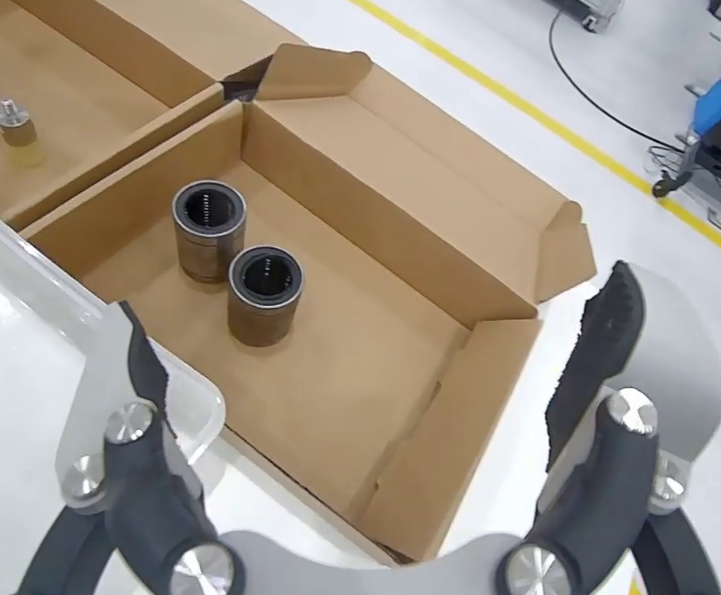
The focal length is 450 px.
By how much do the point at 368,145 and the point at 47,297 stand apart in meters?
0.314

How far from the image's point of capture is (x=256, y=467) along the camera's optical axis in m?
0.328

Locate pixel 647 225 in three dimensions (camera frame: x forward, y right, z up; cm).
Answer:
(160.6, 109.8, 27.3)

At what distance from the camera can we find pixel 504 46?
1.993 metres

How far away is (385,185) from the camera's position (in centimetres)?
40.3

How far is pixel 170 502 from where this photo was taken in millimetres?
74

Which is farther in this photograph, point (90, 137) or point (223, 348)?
point (90, 137)

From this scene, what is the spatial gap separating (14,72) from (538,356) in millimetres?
586

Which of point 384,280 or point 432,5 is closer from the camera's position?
point 384,280

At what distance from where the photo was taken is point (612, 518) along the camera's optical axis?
2.60 inches

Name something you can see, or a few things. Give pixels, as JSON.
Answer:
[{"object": "black cable", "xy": [579, 90]}]

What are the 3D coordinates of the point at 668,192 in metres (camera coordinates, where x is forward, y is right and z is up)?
(1.670, 1.241, 0.424)

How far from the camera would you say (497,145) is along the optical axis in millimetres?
1580

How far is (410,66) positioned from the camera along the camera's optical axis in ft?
5.495

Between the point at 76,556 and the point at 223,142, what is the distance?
393mm

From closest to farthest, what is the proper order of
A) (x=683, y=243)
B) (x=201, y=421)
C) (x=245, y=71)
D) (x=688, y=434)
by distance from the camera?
(x=688, y=434) → (x=201, y=421) → (x=245, y=71) → (x=683, y=243)

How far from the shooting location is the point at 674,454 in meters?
0.080

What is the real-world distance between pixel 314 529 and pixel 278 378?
11.2 centimetres
